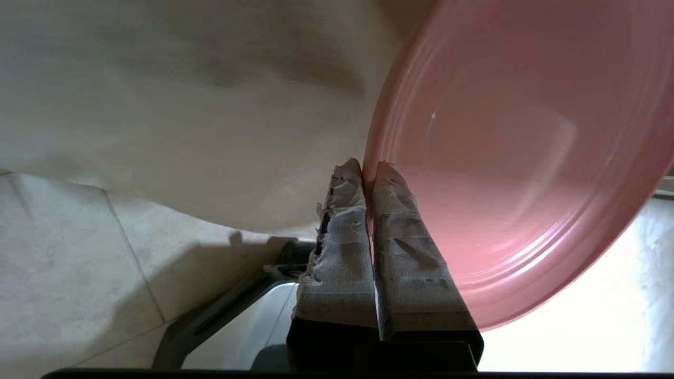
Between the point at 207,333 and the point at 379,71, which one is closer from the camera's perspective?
the point at 379,71

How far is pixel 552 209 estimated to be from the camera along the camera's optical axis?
0.210 metres

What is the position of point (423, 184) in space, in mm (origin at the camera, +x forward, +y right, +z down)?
(170, 42, -5)

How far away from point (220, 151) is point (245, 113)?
3.5 centimetres

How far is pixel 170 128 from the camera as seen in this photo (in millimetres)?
199

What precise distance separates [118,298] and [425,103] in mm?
664

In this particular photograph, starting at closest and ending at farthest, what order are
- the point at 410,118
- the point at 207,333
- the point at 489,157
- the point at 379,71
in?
the point at 410,118, the point at 489,157, the point at 379,71, the point at 207,333

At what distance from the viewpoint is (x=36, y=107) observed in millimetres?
167

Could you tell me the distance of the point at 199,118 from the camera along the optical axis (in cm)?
20.1

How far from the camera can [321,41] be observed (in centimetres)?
20.8

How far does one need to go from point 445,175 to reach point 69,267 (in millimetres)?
649

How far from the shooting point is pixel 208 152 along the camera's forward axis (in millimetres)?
224

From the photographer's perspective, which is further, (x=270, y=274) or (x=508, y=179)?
(x=270, y=274)

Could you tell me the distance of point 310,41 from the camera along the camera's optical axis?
0.206 metres

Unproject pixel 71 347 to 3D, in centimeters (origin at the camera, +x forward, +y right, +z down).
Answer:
(58.0, -46.4, 26.6)

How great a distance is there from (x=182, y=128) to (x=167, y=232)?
48.6cm

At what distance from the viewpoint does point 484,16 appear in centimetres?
14.1

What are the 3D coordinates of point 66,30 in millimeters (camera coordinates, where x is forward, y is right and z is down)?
(153, -124, -74)

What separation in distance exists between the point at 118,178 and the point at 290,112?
0.117m

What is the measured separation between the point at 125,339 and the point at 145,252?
0.166m

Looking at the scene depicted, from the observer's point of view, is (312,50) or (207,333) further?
(207,333)

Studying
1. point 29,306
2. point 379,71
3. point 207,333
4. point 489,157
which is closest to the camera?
point 489,157

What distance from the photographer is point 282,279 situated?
47.1 cm
